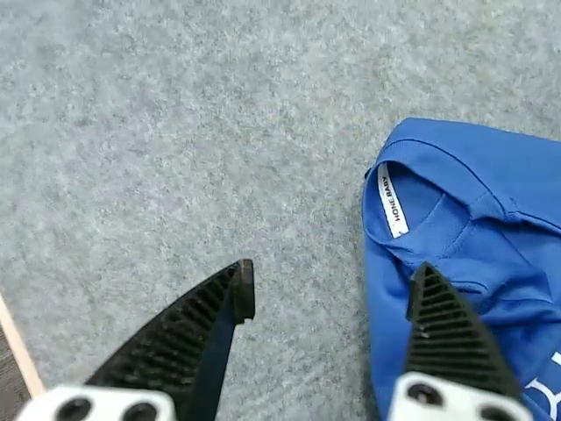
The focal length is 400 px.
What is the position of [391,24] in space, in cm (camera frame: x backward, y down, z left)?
(-23.9, -10.8, -7.2)

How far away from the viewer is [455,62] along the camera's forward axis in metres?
0.23

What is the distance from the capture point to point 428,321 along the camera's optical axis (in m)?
0.10

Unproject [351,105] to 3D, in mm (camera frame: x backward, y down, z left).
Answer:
(-231, -57, -47)

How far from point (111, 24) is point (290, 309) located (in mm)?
213

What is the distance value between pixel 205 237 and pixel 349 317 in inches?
3.60

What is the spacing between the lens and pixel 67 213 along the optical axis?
0.24 metres

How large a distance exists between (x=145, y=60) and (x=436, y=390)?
0.24m

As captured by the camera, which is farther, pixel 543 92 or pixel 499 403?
pixel 543 92

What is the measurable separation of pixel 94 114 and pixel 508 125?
0.804 feet

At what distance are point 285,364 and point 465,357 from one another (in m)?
0.14

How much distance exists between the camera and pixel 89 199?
242 mm

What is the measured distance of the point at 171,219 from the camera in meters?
0.23

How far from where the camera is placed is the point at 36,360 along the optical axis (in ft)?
0.75

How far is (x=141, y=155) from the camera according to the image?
24.3cm

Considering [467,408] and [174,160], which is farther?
[174,160]

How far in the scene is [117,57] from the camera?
0.842 ft

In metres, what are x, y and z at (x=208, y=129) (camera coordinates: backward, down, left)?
(-0.237, -0.045, 0.037)

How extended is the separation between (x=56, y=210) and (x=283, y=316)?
150 millimetres

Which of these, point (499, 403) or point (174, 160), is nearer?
point (499, 403)

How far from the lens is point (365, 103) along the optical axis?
230 mm
